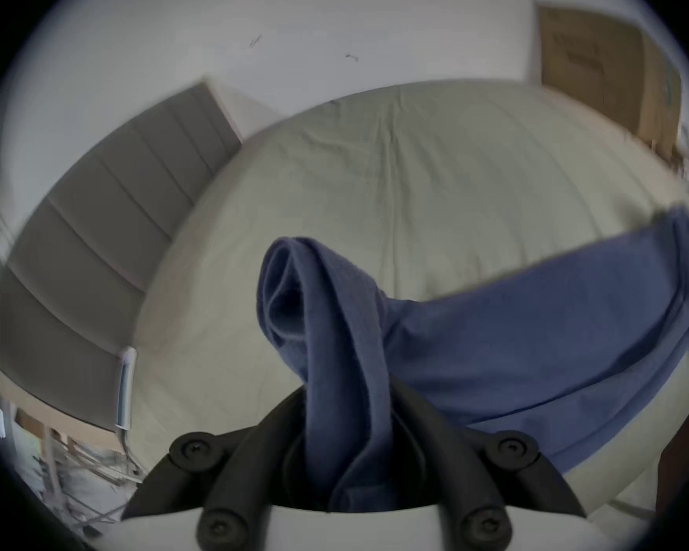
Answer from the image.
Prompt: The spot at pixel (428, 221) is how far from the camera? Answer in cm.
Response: 21.8

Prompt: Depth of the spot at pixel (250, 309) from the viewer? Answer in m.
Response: 0.261

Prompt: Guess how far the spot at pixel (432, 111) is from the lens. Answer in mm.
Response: 377

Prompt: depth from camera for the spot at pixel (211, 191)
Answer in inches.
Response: 23.7

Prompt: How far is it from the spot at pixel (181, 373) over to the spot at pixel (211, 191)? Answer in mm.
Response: 570

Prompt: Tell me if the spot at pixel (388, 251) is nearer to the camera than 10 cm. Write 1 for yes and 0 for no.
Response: 0

